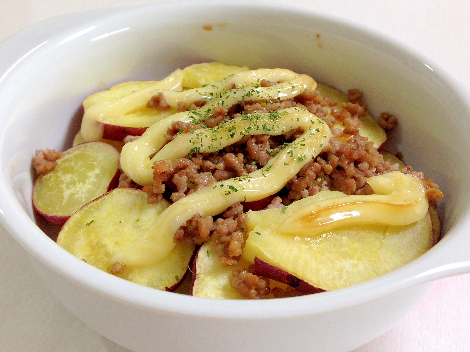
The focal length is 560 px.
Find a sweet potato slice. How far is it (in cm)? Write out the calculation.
Location: (335, 246)
Opposite edges: (244, 245), (426, 249)
Size in the image = √((426 - 244)² + (249 - 245)²) = 182 px
Actual size ≈ 5.2 cm
Distance = focal length × actual size / size in the image = 560 × 5.2 / 182 = 16.0 cm
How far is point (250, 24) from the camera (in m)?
0.24
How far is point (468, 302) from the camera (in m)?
0.19
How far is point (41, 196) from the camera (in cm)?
19.4
